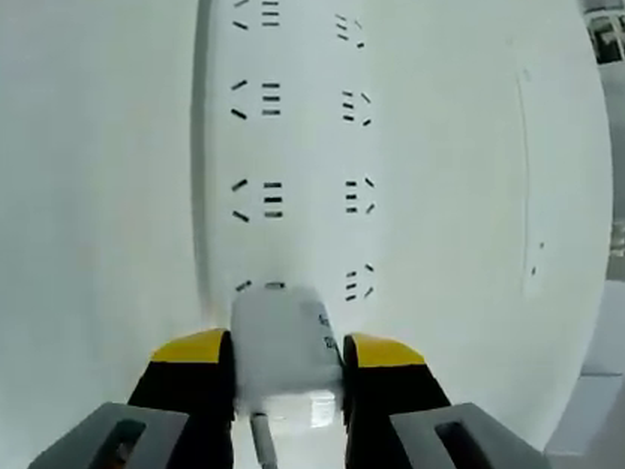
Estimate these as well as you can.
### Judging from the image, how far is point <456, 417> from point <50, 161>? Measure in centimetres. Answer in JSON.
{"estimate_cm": 19.0}

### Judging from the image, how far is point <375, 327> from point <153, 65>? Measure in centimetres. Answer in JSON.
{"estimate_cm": 21.0}

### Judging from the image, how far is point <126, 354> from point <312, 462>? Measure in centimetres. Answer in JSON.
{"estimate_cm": 17.1}

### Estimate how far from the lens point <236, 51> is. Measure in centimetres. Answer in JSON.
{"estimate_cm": 12.6}

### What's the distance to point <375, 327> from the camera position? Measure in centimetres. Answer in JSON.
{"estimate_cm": 21.0}

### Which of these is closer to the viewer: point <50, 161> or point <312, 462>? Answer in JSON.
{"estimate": "point <50, 161>"}

